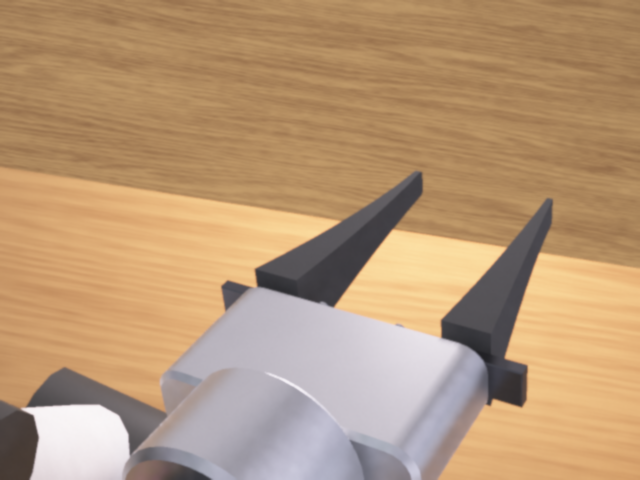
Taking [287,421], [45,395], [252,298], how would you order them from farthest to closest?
1. [45,395]
2. [252,298]
3. [287,421]

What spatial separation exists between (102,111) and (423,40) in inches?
21.23

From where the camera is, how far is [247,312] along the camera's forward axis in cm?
42.6

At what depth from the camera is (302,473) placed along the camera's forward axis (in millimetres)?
343

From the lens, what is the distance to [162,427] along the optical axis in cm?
35.7

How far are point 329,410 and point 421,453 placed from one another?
0.036 meters

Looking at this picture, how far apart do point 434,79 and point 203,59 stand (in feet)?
1.248

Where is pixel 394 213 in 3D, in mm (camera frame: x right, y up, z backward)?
(35, 13, -509)

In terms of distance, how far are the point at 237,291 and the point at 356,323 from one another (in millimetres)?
63

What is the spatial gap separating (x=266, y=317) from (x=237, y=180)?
4.141 ft

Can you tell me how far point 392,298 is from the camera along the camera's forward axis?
2.695ft

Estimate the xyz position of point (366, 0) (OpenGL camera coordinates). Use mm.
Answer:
(79, 406, -1826)

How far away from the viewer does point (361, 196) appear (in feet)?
5.447

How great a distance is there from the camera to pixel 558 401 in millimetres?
785

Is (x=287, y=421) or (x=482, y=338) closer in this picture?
(x=287, y=421)

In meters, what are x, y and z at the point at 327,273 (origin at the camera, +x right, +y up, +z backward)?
(0.003, -0.014, -0.461)

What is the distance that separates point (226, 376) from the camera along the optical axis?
368mm

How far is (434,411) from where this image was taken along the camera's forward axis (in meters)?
0.373

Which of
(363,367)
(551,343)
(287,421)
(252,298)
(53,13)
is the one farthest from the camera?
(53,13)

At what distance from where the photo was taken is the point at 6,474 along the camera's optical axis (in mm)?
365

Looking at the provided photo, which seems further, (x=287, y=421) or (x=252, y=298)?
(x=252, y=298)

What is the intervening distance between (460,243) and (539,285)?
0.225 ft

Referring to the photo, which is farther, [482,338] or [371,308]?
[371,308]
